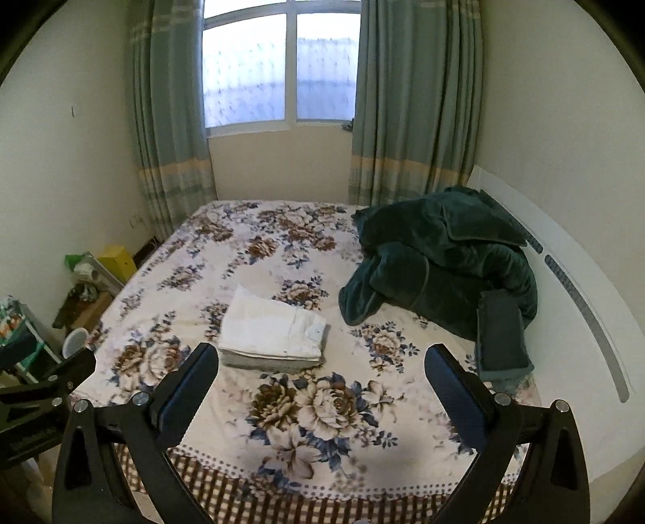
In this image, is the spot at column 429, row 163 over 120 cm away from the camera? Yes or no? Yes
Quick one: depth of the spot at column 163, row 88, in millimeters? 1226 mm
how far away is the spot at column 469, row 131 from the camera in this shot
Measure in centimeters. 128.7 cm
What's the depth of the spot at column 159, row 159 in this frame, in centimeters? 158.0 cm
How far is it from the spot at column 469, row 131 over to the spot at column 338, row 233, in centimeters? 121.2 cm
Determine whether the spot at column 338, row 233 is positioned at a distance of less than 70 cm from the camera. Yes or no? No
